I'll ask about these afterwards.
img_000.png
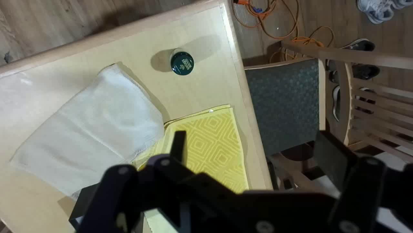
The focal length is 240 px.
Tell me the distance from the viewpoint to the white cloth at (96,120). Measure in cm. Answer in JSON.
{"value_cm": 58.4}
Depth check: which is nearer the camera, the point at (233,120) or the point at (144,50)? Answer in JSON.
{"value": "point at (144,50)"}
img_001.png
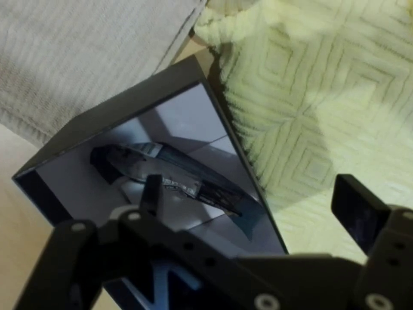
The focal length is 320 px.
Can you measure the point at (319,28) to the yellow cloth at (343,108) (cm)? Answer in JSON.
{"value_cm": 7.2}
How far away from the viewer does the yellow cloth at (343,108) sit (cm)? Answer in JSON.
{"value_cm": 28.1}
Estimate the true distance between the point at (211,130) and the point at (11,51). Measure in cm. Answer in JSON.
{"value_cm": 17.5}
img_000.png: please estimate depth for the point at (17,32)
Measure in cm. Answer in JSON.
{"value_cm": 114.5}
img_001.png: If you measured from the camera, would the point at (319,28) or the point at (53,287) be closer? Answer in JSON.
{"value": "point at (53,287)"}
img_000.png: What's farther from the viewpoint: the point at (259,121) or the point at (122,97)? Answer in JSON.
{"value": "point at (259,121)"}
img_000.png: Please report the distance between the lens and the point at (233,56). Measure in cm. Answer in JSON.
{"value_cm": 59.6}
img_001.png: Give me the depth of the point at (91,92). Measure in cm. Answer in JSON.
{"value_cm": 26.4}
